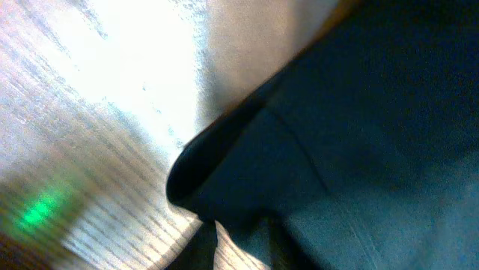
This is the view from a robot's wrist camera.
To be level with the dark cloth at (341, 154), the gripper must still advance 1 centimetre.
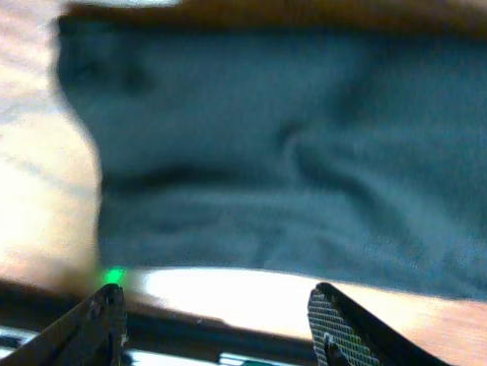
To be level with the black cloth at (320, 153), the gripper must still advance 5 centimetres.
